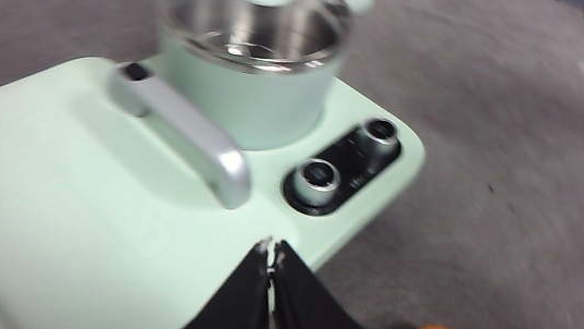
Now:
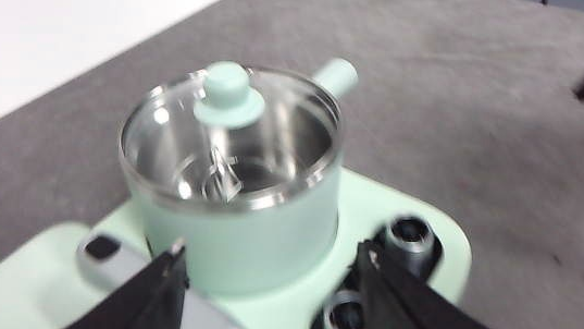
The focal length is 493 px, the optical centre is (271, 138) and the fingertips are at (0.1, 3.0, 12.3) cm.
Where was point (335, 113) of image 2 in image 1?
[345, 24]
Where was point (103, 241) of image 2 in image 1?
[138, 67]
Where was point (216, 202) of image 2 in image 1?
[234, 60]
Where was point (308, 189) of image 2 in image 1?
[308, 69]
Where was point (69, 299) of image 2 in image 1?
[94, 110]
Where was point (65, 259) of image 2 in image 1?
[95, 80]
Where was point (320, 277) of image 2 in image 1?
[298, 148]
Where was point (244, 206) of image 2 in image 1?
[255, 67]
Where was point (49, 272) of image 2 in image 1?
[80, 87]
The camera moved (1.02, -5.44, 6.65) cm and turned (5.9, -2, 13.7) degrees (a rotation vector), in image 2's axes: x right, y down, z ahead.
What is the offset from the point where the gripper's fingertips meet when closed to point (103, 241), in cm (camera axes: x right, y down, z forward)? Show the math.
Match in image 1: (138, 67)
Lens distortion: small
Corrected for the turn = (138, 67) rotated by (-5.9, 2, -13.7) degrees = (150, 149)
Disparity in y = 149 − 241 = -92 px
Pixels from centre = 149 − 138 = 11 px
Depth = (focal length × move down − pixels from centre × move ahead) / disparity = (493 × (-5.44) − 11 × 6.65) / (-92) = (-2681.92 − 73.15) / (-92) = -2755.07 / (-92) = 29.9 cm
Right of the camera = (x − centre x) × depth / focal length = (103 − 271) × 29.9 / 493 = -10.2 cm
Down from the camera = (y − centre y) × depth / focal length = (241 − 138) × 29.9 / 493 = 6.2 cm
Offset = (right, down, depth) − fingertips = (-10.2, 6.2, 29.9) − (0.1, 3.0, 12.3) = (-10.3, 3.2, 17.6) cm
Between the fingers? no
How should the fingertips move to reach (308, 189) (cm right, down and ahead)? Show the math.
Match in image 1: (308, 69)
Lens distortion: small
Corrected for the turn = (308, 69) rotated by (-5.9, 2, -13.7) degrees = (313, 111)
Disparity in y = 111 − 189 = -78 px
Pixels from centre = 111 − 138 = -27 px
Depth = (focal length × move down − pixels from centre × move ahead) / disparity = (493 × (-5.44) − (-27) × 6.65) / (-78) = (-2681.92 − (-179.55)) / (-78) = -2502.37 / (-78) = 32.1 cm
Right of the camera = (x − centre x) × depth / focal length = (308 − 271) × 32.1 / 493 = 2.4 cm
Down from the camera = (y − centre y) × depth / focal length = (189 − 138) × 32.1 / 493 = 3.3 cm
Offset = (right, down, depth) − fingertips = (2.4, 3.3, 32.1) − (0.1, 3.0, 12.3) = (2.3, 0.3, 19.8) cm
Between the fingers? no
